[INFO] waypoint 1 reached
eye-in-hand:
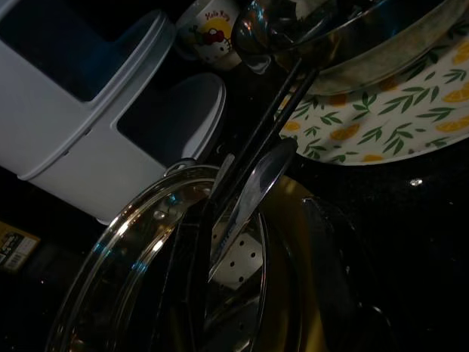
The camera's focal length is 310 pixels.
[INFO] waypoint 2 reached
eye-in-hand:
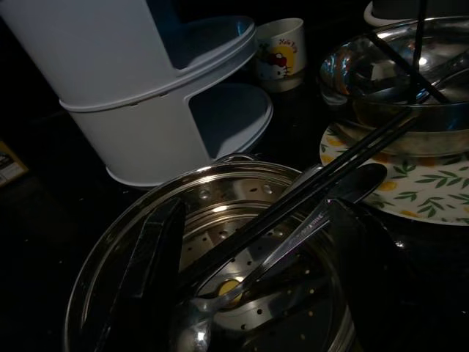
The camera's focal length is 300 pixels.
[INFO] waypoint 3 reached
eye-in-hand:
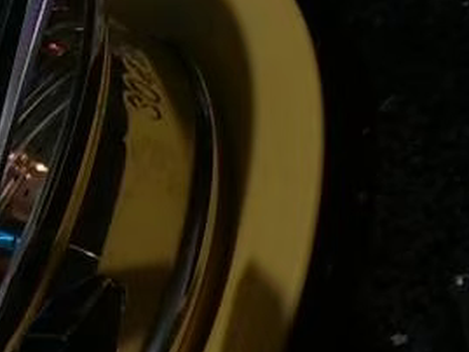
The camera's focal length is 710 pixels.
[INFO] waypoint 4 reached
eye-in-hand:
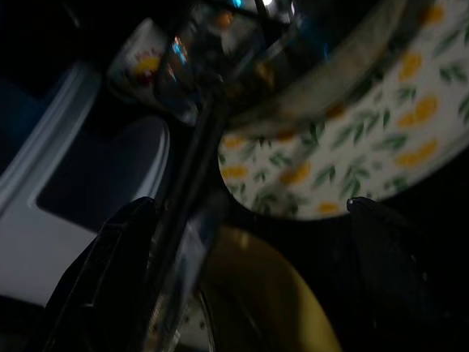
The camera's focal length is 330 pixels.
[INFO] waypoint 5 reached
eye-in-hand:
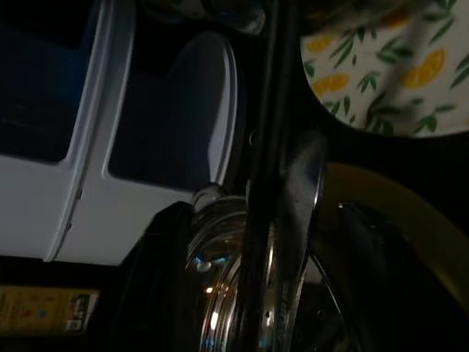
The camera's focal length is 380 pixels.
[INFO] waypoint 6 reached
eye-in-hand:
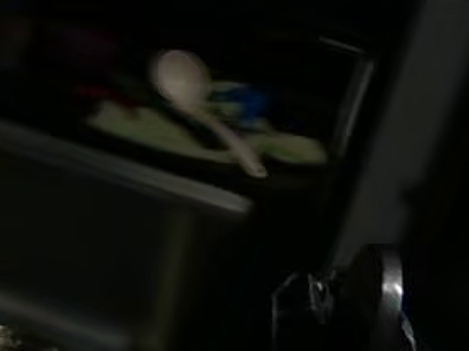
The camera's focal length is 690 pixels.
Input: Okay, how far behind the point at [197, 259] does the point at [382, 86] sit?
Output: 7.0 inches
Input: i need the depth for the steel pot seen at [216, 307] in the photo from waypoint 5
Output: 6.7 inches
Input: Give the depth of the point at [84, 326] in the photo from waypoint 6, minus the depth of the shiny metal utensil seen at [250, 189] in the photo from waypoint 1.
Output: 22.9 inches
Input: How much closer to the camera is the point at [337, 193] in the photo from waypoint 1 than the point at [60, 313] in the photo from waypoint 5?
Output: 12.5 inches
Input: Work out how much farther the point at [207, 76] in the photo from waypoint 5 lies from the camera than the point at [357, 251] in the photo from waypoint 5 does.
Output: 9.7 inches
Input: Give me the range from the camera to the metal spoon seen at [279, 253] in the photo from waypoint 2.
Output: 7.1 inches
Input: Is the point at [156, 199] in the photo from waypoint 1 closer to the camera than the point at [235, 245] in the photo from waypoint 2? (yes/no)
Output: no
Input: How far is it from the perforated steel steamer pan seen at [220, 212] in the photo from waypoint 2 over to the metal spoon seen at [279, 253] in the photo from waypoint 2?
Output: 3.0 inches
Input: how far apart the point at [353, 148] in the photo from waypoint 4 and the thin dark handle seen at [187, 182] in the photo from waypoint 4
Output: 3.9 inches
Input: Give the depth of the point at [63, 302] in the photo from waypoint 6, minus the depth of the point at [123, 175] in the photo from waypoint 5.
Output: 18.6 inches
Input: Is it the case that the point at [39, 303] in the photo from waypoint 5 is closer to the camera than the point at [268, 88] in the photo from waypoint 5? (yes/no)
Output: no
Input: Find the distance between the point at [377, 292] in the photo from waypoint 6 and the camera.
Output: 3.0 inches
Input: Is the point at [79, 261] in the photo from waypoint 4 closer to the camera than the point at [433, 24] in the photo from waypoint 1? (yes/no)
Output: yes
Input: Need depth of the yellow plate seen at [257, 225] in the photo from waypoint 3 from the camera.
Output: 5.5 inches
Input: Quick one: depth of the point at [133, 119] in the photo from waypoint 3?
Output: 6.1 inches
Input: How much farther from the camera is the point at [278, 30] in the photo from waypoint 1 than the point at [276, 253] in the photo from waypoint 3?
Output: 4.4 inches
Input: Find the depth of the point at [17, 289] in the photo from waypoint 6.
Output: 28.4 inches
